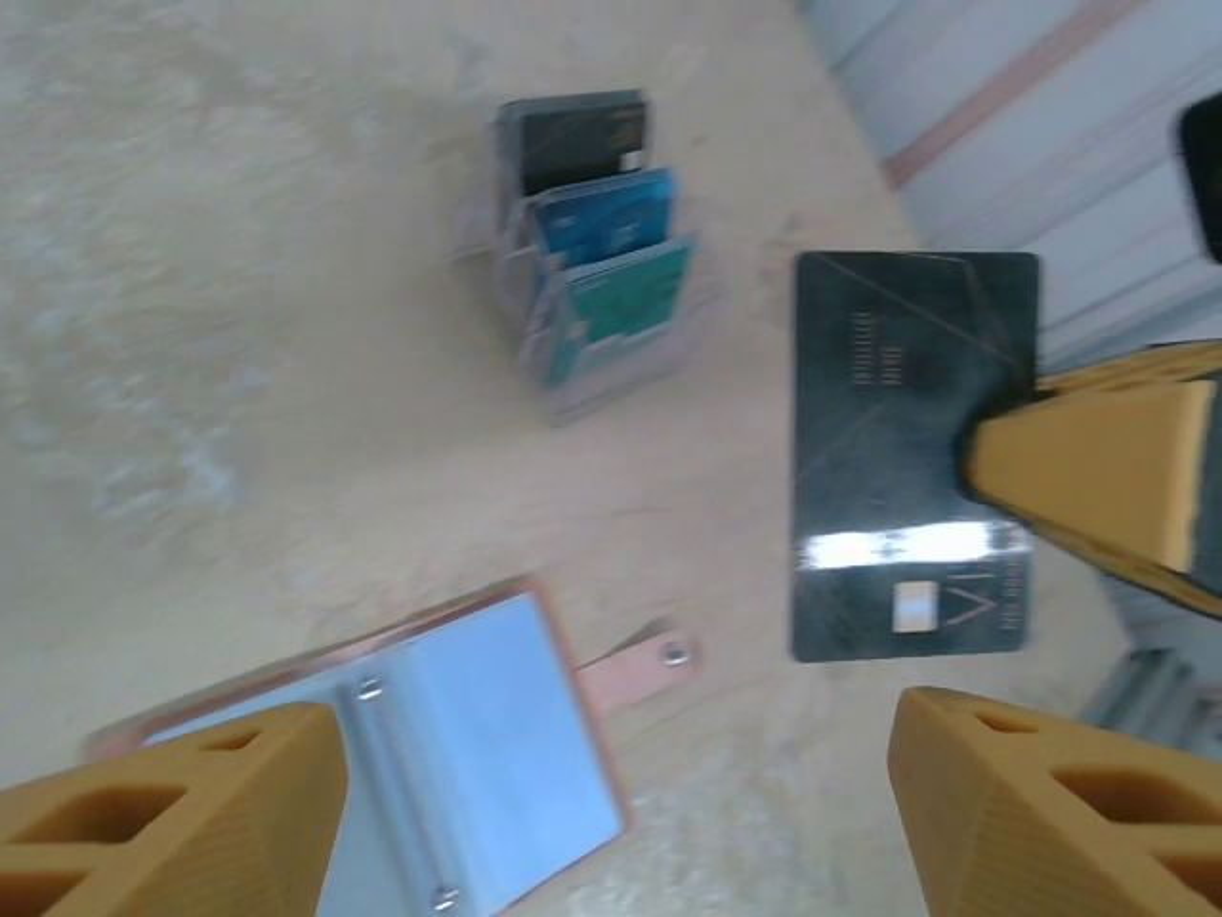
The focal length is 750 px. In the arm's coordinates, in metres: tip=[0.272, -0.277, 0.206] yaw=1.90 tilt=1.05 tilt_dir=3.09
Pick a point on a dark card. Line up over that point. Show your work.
Dark card: at (913, 455)
Spot straight below the gripper: (285, 791)
Offset right in the picture ~ 0.074 m
Offset up in the picture ~ 0.058 m
Picture right, in the arm's axes = (cos(yaw), sin(yaw)) = (cos(1.90), sin(1.90)) = (-0.323, 0.946)
Picture up, in the arm's axes = (-sin(yaw), cos(yaw)) = (-0.946, -0.323)
Move = offset right * picture right + offset up * picture up = 0.074 * (-0.323, 0.946) + 0.058 * (-0.946, -0.323) = (-0.079, 0.051) m
Target = tip + move = (0.272, -0.277) + (-0.079, 0.051) = (0.193, -0.226) m
Length of the move = sqrt((-0.079)**2 + 0.051**2) = 0.094 m
Lined up already (within 0.02 m)? 0.094 >= 0.02, so no
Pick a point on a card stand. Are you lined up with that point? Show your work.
Card stand: at (583, 239)
Spot straight below the gripper: (285, 791)
Offset right in the picture ~ 0.072 m
Offset up in the picture ~ 0.225 m
Picture right, in the arm's axes = (cos(yaw), sin(yaw)) = (cos(1.90), sin(1.90)) = (-0.323, 0.946)
Picture up, in the arm's axes = (-sin(yaw), cos(yaw)) = (-0.946, -0.323)
Move = offset right * picture right + offset up * picture up = 0.072 * (-0.323, 0.946) + 0.225 * (-0.946, -0.323) = (-0.236, -0.005) m
Target = tip + move = (0.272, -0.277) + (-0.236, -0.005) = (0.036, -0.282) m
Length of the move = sqrt((-0.236)**2 + (-0.005)**2) = 0.236 m
Lined up (within 0.02 m)? 0.236 >= 0.02, so no
